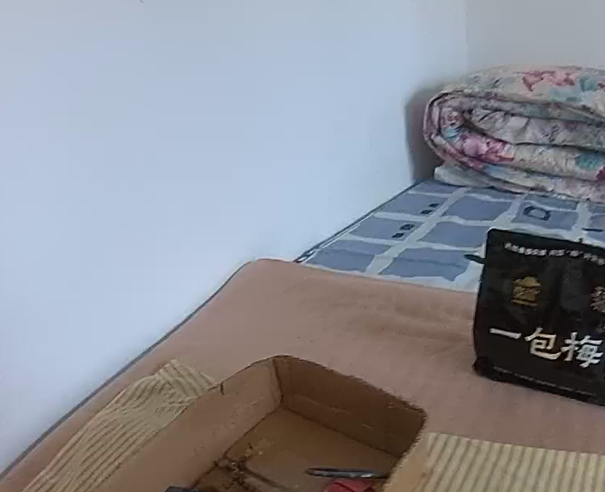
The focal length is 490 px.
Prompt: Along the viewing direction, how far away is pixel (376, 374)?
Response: Close to 49.0 cm.

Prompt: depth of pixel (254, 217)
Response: 77.5 cm.

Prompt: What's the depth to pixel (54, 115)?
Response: Approximately 47.0 cm.

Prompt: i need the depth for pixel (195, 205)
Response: The camera is 67.0 cm from pixel (195, 205).

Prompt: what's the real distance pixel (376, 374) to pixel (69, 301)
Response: Straight line: 35.6 cm.

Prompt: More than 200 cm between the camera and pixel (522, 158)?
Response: No.

